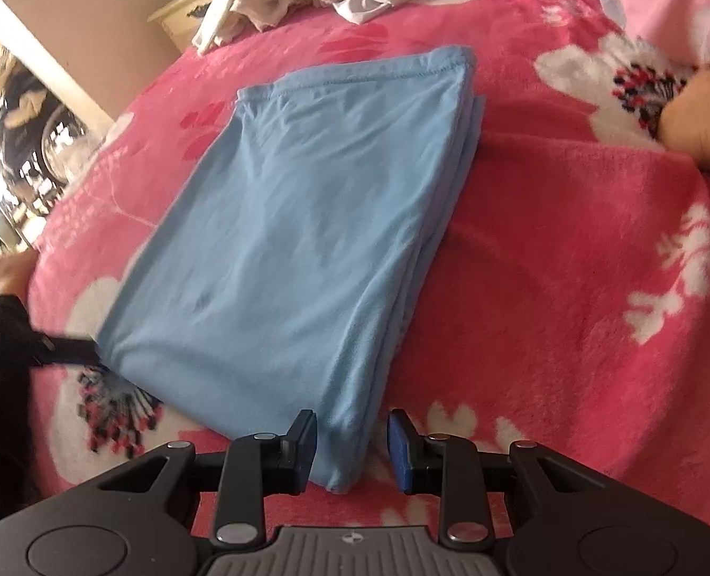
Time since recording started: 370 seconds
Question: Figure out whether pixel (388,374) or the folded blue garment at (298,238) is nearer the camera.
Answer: pixel (388,374)

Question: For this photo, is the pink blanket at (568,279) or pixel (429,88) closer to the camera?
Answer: the pink blanket at (568,279)

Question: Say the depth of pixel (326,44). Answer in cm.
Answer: 41.4 centimetres

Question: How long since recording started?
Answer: 370 seconds

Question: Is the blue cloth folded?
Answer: Yes, the blue cloth is folded.

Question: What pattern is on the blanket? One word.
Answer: Floral

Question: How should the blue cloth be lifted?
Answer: Pinch an edge gently, lift slowly

